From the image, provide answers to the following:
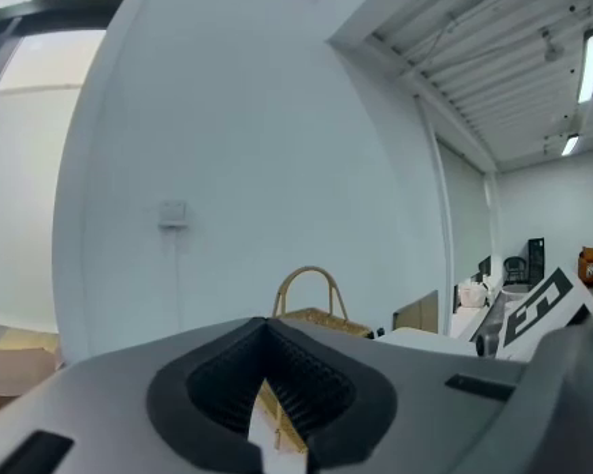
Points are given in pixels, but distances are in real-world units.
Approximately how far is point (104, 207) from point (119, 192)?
64mm

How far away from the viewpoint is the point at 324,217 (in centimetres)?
87.9

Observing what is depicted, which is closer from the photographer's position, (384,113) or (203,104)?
(203,104)

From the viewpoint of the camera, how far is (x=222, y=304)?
2.081 ft

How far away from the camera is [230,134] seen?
26.15 inches

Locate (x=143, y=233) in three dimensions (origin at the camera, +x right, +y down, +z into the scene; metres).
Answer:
(-0.451, -0.003, 0.509)

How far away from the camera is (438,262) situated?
1.530 metres

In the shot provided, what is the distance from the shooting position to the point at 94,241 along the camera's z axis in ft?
1.395

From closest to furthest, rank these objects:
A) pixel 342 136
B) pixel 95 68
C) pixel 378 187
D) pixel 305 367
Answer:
1. pixel 305 367
2. pixel 95 68
3. pixel 342 136
4. pixel 378 187

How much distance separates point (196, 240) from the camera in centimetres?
59.8

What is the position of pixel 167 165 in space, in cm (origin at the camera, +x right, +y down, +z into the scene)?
(-40.4, -22.5, 54.7)

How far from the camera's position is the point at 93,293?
41.8 cm

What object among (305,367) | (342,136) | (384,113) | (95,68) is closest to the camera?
(305,367)

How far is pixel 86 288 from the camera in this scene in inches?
16.00

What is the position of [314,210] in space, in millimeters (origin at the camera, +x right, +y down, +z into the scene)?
(78, -110, 854)

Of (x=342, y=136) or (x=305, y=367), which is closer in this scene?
(x=305, y=367)

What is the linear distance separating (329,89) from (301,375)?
124.9 centimetres

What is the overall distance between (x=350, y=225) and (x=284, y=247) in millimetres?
363

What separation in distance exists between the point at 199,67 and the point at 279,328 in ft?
3.076

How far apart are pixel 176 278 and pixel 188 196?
262 mm

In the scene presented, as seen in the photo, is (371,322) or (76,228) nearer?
(76,228)

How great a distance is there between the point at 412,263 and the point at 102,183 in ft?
5.260

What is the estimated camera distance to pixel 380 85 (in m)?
1.280
